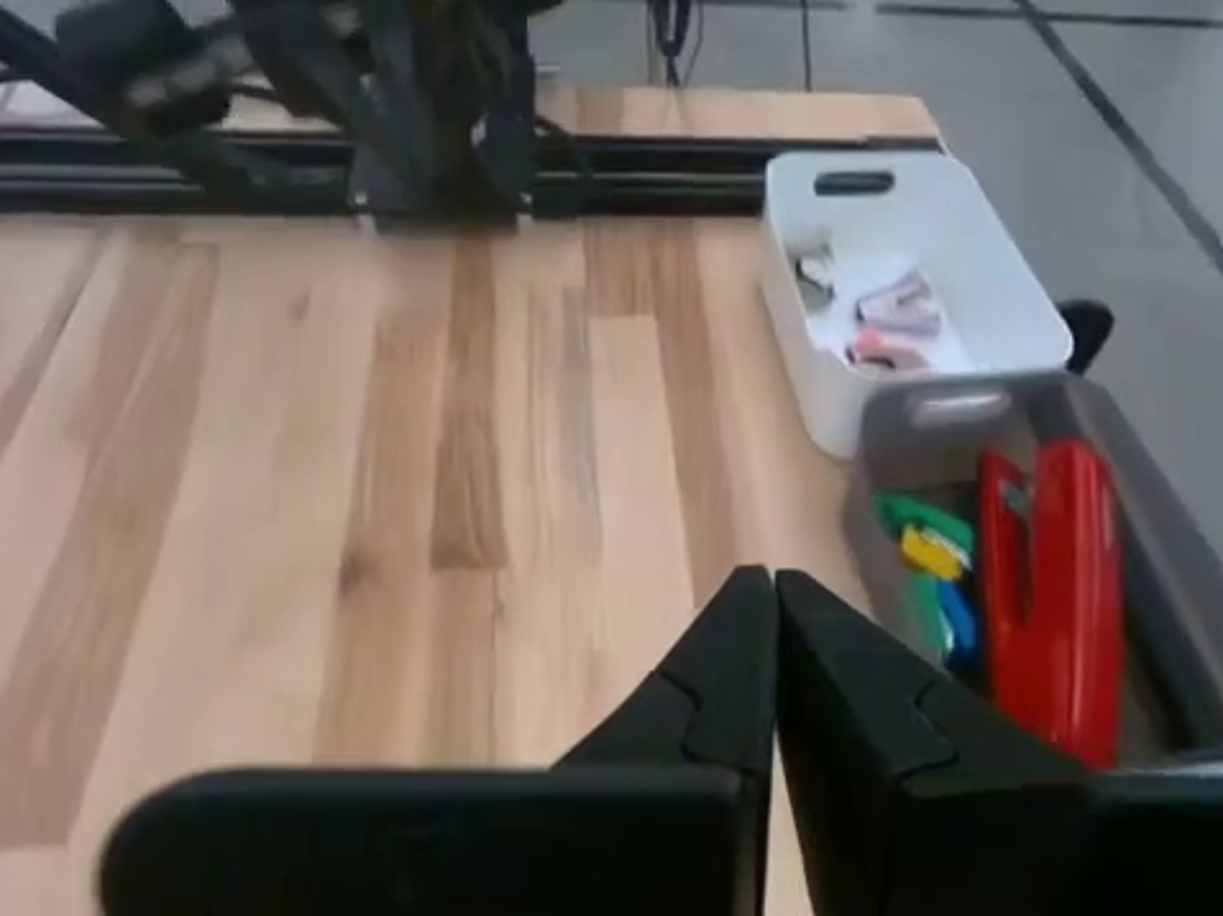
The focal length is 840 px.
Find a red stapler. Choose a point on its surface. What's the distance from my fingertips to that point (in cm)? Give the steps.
Where the fingertips would meet: pixel (776, 601), depth: about 10.9 cm
Red stapler: pixel (1047, 566), depth: about 39.2 cm
Forward = object depth - fingertip depth = 39.2 - 10.9 = 28.3 cm
Right of the fingertips: about 15.5 cm
Down from the fingertips: about 3.2 cm
Straight-line distance = sqrt(forward^2 + right^2 + down^2) = sqrt(28.3^2 + 15.5^2 + 3.2^2) = 32.4 cm
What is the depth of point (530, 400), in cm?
49.2
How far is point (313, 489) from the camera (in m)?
0.439
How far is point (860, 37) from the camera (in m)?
2.651
